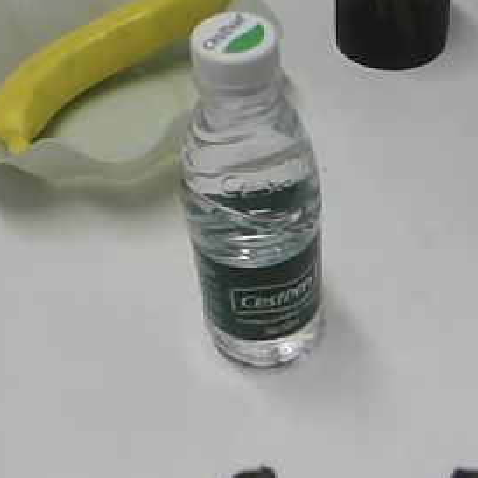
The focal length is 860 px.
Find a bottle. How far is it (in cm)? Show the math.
Position in the image: (249, 170)
Opposite edges: (182, 191), (319, 188)
Size in pixels = sqrt((319 - 182)^2 + (191 - 188)^2) = 137 px
True size: about 5.4 cm
Distance from the camera = focal length * true size / size in pixels = 860 * 5.4 / 137 = 33.9 cm
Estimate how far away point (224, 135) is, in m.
0.318
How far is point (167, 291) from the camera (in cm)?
44.7
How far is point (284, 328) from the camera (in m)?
0.389
